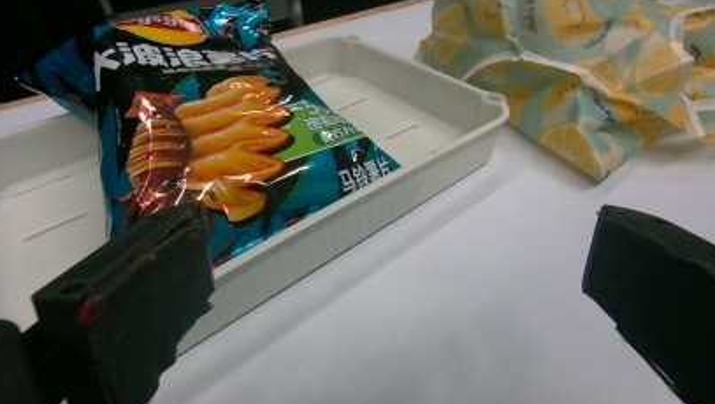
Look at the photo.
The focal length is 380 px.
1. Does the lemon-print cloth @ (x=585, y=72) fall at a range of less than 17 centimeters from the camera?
no
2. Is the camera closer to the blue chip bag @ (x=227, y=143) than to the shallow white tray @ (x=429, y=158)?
yes
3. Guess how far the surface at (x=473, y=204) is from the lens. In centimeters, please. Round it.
24 centimeters
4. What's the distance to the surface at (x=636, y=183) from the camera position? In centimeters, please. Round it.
25 centimeters
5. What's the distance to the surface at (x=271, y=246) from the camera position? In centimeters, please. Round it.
17 centimeters
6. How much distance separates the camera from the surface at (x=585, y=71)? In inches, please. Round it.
10 inches
